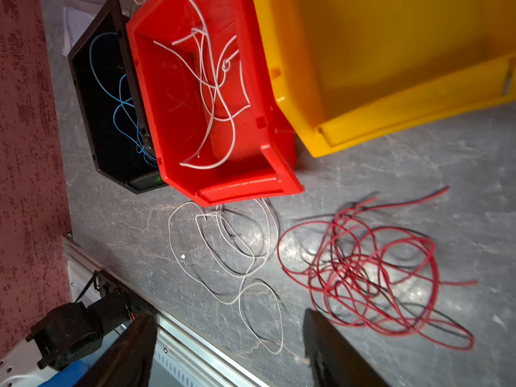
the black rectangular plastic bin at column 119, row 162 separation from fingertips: 284 millimeters.
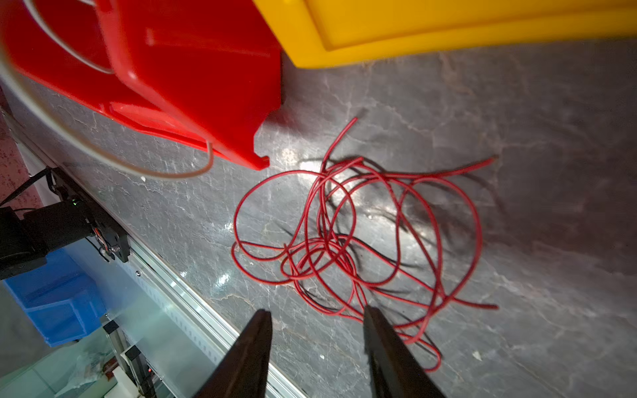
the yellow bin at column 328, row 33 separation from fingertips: 101 millimeters.
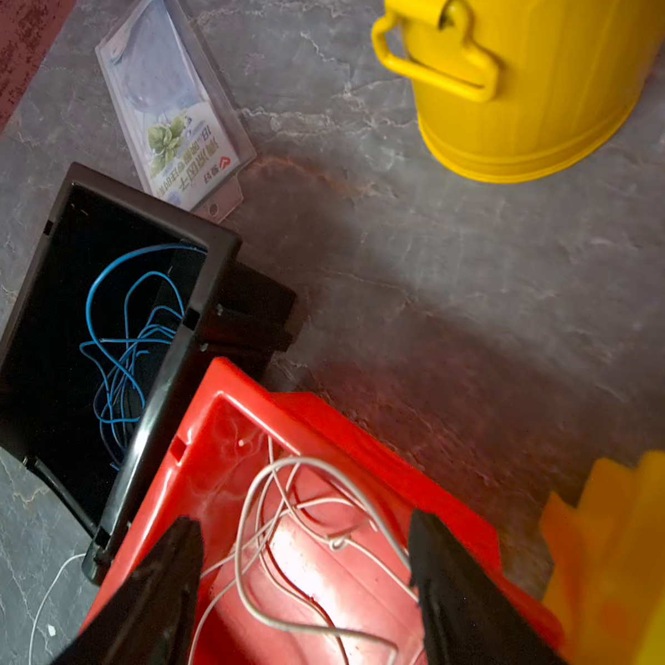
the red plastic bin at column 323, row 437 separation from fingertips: 29 millimeters.
